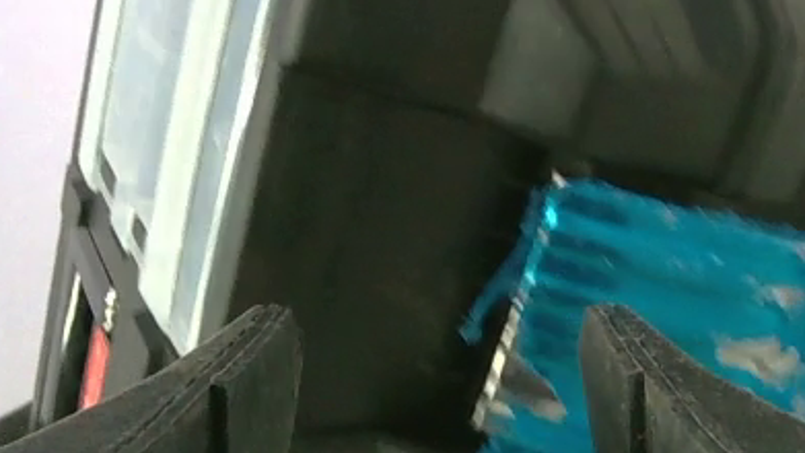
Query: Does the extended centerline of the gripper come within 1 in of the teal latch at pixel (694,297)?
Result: no
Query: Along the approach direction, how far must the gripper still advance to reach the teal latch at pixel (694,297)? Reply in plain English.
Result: The teal latch at pixel (694,297) is 0.8 in ahead.
